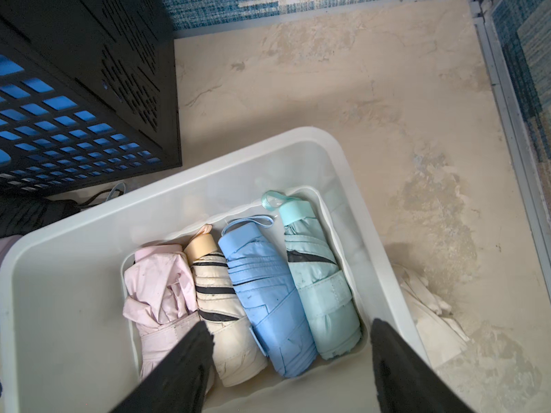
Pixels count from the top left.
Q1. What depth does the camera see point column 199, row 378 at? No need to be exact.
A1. 0.09 meters

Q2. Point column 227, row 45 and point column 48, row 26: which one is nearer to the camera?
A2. point column 48, row 26

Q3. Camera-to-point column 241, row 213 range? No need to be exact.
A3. 0.32 meters

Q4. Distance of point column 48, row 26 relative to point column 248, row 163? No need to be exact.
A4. 0.18 meters

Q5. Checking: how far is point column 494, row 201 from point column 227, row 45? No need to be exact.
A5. 0.46 meters

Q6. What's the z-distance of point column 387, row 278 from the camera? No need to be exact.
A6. 0.16 meters

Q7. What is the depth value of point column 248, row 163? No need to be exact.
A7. 0.20 meters

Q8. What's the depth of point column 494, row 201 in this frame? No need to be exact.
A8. 0.29 meters

